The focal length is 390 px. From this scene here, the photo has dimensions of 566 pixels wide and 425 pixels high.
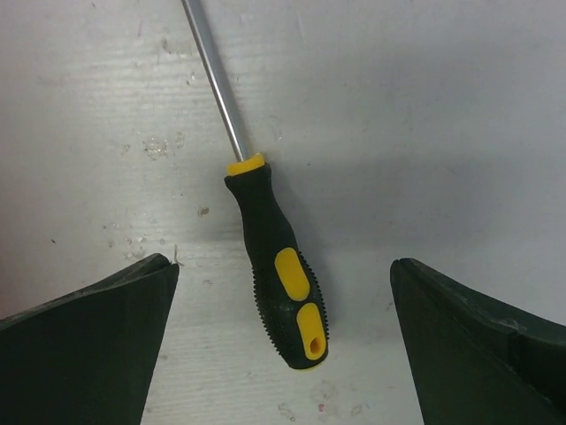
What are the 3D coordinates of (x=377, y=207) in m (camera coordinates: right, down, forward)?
(0.044, -0.002, 0.179)

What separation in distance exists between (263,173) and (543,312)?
164 mm

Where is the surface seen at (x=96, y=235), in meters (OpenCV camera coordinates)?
(-0.087, 0.011, 0.180)

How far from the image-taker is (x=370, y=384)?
20.9 centimetres

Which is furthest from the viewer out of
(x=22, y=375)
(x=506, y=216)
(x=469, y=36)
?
(x=506, y=216)

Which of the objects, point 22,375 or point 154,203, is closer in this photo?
point 22,375

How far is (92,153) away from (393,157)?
0.133 m

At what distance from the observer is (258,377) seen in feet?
0.676

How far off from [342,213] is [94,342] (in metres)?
0.119

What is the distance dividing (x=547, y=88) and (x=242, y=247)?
0.153 m

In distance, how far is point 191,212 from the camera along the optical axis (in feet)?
0.585

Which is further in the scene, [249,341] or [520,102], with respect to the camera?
[249,341]

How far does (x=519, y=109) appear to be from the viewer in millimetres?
166

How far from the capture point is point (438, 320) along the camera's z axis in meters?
0.099

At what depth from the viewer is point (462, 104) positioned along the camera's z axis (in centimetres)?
16.5

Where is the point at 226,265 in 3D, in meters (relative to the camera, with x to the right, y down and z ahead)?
(-0.027, 0.025, 0.187)

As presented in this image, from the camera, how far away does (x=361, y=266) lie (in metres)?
0.188

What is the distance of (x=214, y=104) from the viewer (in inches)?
6.48

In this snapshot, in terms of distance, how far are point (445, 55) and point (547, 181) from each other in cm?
7.8

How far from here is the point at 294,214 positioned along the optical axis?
179mm

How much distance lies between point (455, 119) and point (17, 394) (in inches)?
6.83

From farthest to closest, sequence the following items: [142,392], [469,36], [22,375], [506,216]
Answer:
[506,216], [469,36], [142,392], [22,375]

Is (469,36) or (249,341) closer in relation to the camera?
(469,36)
